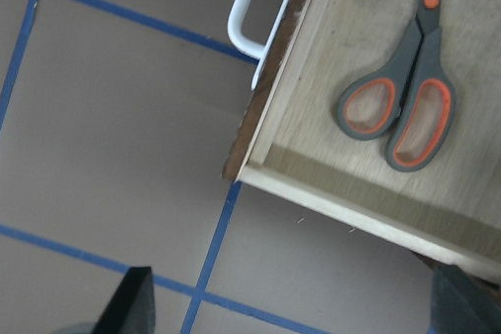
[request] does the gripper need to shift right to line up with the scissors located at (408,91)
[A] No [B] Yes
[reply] [B]
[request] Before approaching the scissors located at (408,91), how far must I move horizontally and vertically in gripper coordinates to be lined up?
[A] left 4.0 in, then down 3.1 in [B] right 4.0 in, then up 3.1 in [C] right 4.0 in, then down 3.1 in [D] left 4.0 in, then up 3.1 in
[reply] [B]
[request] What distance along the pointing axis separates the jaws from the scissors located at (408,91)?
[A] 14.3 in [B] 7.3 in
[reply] [B]
